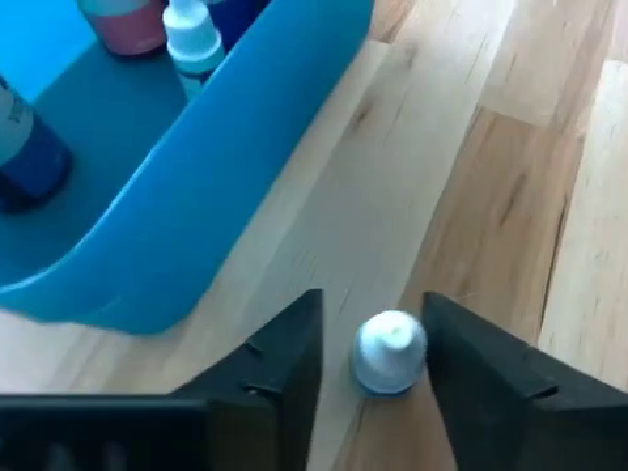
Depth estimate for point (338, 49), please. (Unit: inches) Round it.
6
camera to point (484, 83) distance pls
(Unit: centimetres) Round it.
17
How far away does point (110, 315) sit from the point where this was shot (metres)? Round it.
0.10
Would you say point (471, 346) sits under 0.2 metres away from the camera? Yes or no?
yes
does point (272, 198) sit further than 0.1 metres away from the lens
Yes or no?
yes
